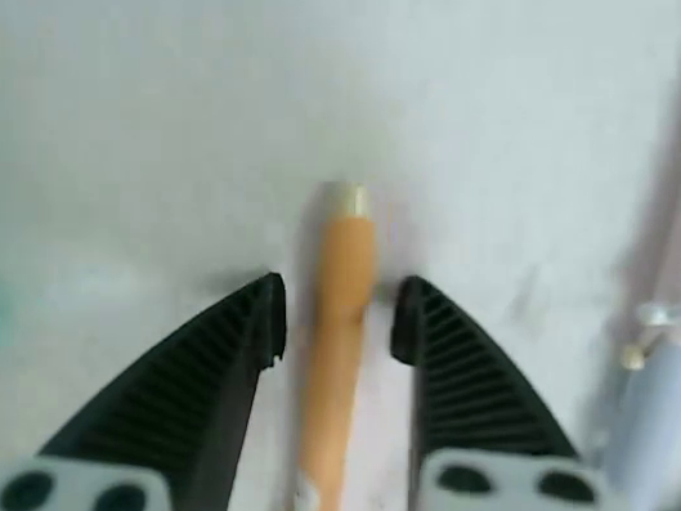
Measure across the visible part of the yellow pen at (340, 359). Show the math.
True size ~ 1.2 cm
Opposite edges: (307, 356), (361, 362)
Size in the image = sqrt((361 - 307)**2 + (362 - 356)**2) = 54 px
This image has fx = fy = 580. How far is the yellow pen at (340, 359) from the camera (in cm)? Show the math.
Depth = focal length * true size / size in the image = 580 * 1.2 / 54 = 12.9 cm
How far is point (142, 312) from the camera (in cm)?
12.8
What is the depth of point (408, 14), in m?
0.10
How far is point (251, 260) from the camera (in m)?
0.12
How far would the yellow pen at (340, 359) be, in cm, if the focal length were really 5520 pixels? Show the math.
Depth = focal length * true size / size in the image = 5520 * 1.2 / 54 = 122.7 cm
